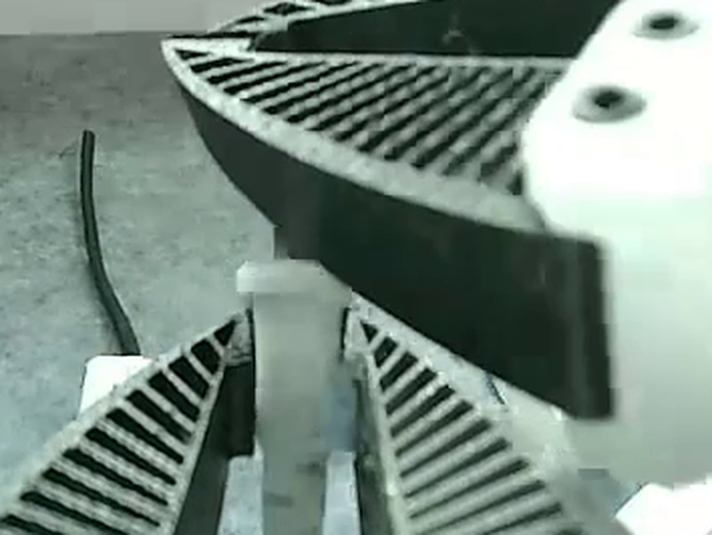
The distance from the camera to the surface at [192, 173] comes out to 434 mm.
distance from the white plug at [290, 447] to the surface at [67, 147] is roughly 335 mm
Looking through the camera, the white plug at [290, 447] is about 121 mm away.
The range from the camera to the surface at [449, 405] is 103 mm.
As the crow flies, the surface at [192, 173] to the surface at [489, 513] is 362 mm.
The surface at [23, 73] and the surface at [184, 153] are 105 mm apart.
The camera depth at the surface at [139, 248] is 368 mm.
Seen from the camera, the surface at [489, 513] lies at a depth of 90 mm.
